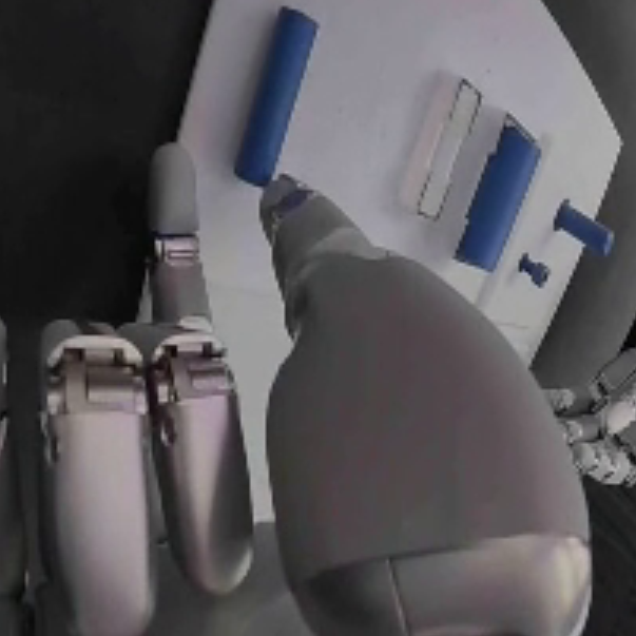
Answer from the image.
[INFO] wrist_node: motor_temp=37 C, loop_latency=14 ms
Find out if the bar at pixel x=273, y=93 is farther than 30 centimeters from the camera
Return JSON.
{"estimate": false}
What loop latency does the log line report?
The log line reports a loop latency of 14 ms.
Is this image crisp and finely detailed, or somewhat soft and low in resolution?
Somewhat soft and low-resolution
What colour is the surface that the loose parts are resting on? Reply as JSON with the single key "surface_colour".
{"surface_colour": "white"}
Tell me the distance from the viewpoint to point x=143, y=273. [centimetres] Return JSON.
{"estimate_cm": 15.4}
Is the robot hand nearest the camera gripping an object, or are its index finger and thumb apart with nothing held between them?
Apart, holding nothing
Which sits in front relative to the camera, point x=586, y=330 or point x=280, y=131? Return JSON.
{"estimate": "point x=280, y=131"}
